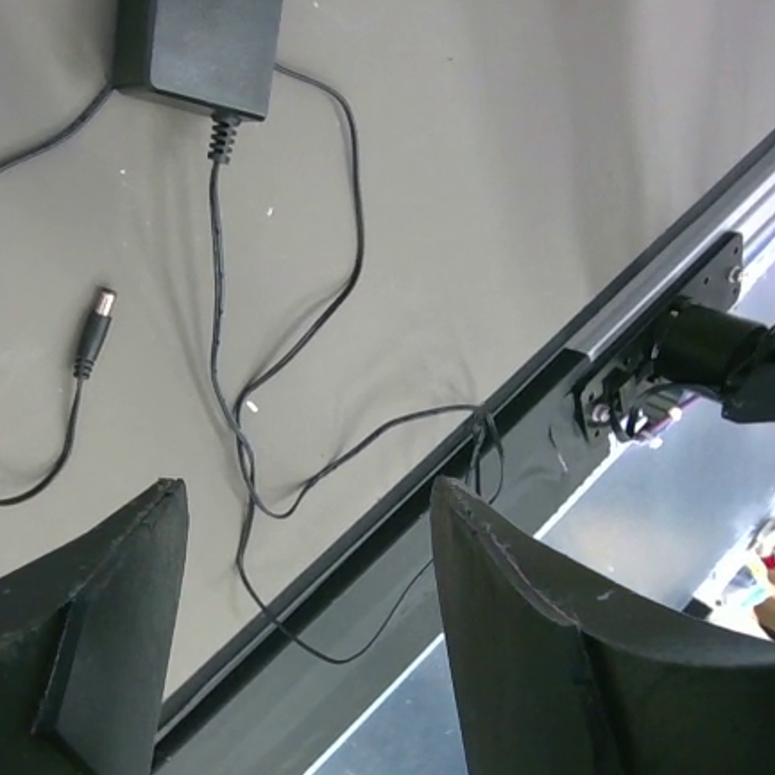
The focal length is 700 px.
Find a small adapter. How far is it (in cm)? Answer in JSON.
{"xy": [195, 36], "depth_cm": 21.3}
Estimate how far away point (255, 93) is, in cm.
23.0
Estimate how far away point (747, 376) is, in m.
0.450
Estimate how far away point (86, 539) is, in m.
0.108
